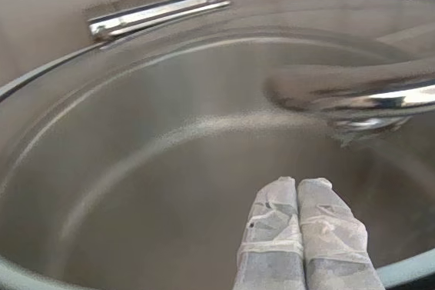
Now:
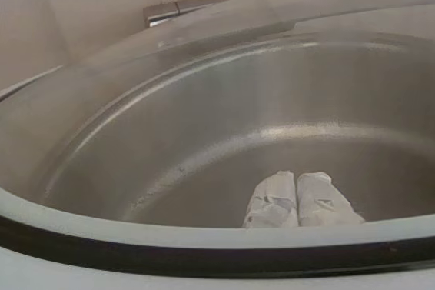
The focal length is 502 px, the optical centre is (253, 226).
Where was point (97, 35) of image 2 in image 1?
[41, 37]
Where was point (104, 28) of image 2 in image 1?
[48, 31]
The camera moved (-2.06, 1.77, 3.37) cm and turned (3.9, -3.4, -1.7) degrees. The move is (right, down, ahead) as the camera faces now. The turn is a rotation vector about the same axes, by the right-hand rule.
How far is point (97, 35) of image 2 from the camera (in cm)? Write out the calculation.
Same point in image 1: (41, 37)
Lens distortion: small
Without the rotation = (41, 37) rotated by (-3.9, 3.4, 1.7) degrees = (85, 73)
Disparity in y = 73 - 35 = 38 px
Pixels from centre = 73 - 226 = -153 px
Depth = (focal length · move down - pixels from centre · move ahead) / disparity = (502 · 1.77 - (-153) · 3.37) / 38 = (888.54 - (-515.61)) / 38 = 1404.15 / 38 = 37.0 cm
